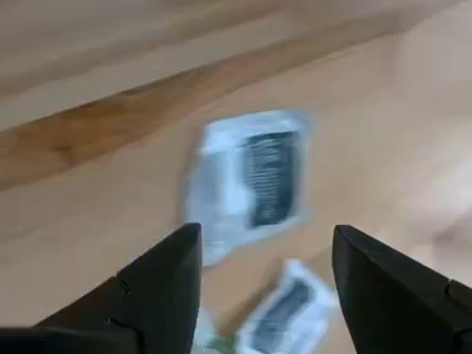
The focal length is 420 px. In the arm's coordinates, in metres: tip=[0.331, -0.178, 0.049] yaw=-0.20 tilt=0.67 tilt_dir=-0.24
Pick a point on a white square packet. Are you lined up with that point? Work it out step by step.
White square packet: pixel (251, 181)
Spot straight below the gripper: (185, 195)
Gap right in the picture ≈ 0.025 m
Gap up in the picture ≈ 0.000 m
Picture right, in the arm's axes = (cos(yaw), sin(yaw)) = (cos(-0.20), sin(-0.20)) = (0.980, -0.199)
Picture up, in the arm's axes = (-sin(yaw), cos(yaw)) = (0.199, 0.980)
Move = gap right × picture right + gap up × picture up = 0.025 × (0.980, -0.199) + 0.000 × (0.199, 0.980) = (0.025, -0.005) m
Target = tip + move = (0.331, -0.178) + (0.025, -0.005) = (0.356, -0.183) m
Length of the move = √(0.025² + (-0.005)²) = 0.025 m
Lined up (within 0.02 m)? 0.025 ≥ 0.02, so no
